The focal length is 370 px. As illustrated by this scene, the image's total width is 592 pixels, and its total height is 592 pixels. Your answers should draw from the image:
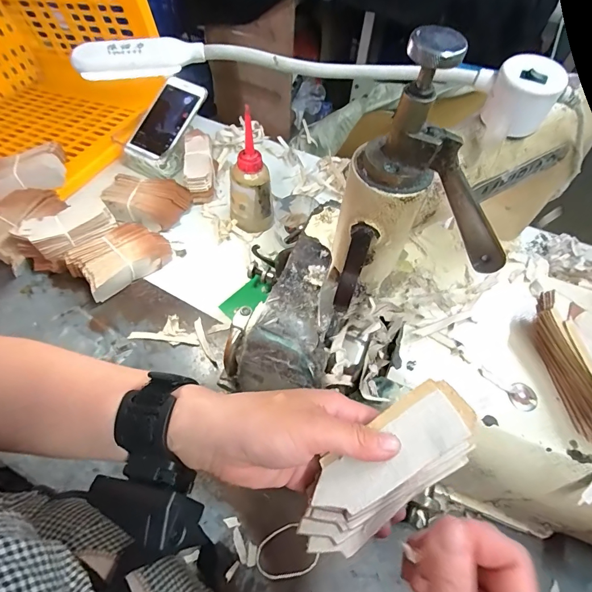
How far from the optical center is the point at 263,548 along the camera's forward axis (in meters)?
0.367

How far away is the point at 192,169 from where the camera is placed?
55.2cm

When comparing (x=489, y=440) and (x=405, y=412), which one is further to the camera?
(x=489, y=440)

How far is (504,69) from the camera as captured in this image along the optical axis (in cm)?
23.2

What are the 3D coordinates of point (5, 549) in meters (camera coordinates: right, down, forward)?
(-0.133, 0.115, 0.168)

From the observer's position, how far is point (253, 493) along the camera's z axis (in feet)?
1.284

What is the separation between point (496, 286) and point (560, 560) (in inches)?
11.05

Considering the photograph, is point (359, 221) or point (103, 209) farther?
point (103, 209)

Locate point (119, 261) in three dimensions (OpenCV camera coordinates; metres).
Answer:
(-0.228, -0.044, 0.476)

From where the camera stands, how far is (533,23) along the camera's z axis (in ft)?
3.750

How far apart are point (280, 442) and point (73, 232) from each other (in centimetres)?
42.6

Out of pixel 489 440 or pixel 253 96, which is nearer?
pixel 489 440

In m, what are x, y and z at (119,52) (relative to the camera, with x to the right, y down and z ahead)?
(-0.116, -0.161, 0.243)

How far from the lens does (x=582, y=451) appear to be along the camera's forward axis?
0.970 feet

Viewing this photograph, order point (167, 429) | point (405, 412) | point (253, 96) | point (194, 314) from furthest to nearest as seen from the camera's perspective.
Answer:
point (253, 96)
point (194, 314)
point (405, 412)
point (167, 429)

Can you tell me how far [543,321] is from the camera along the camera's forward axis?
0.325 metres

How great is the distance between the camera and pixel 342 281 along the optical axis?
0.257m

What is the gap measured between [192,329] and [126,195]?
0.750 ft

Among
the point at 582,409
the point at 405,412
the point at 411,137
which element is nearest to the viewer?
the point at 411,137

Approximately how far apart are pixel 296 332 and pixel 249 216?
0.256 metres

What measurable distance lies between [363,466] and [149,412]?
5.31 inches

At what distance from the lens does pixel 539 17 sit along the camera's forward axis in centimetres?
112.8

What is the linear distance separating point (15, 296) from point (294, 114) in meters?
1.549
